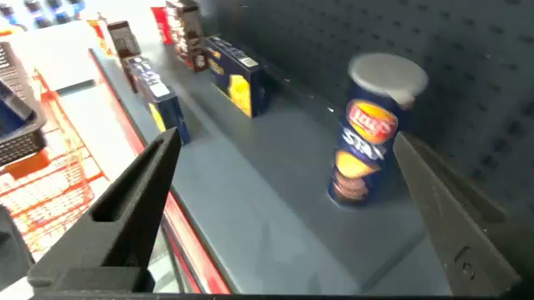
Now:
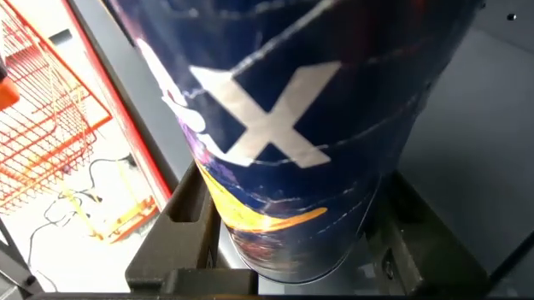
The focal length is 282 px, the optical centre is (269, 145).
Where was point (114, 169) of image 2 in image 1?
hidden
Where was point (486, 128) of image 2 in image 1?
[373, 209]
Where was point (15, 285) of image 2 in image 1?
out of view
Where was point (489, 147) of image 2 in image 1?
[373, 220]
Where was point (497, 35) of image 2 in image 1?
hidden
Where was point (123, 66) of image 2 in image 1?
hidden
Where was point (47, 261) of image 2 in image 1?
out of view
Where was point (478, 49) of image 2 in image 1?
hidden
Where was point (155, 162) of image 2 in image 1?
[190, 222]
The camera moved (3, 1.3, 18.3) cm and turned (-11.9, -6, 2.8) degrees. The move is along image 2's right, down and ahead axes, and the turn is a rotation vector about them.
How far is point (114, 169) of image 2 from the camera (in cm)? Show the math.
Match in image 1: hidden, so can't triangulate
Depth ≈ 143.9 cm
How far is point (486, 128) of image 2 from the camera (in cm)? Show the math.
Match in image 1: (373, 209)
Lens distortion: small
Without the rotation = (373, 209) rotated by (11.9, 6, -2.8) degrees = (407, 145)
Shift in x = 407 - 486 = -79 px
Pixels from centre = 407 - 269 = 138 px
Depth = (focal length × move right - pixels from centre × move ahead) / shift = (282 × 3 - 138 × 18.3) / (-79) = (846 - 2525.4) / (-79) = -1679.4 / (-79) = 21.3 cm
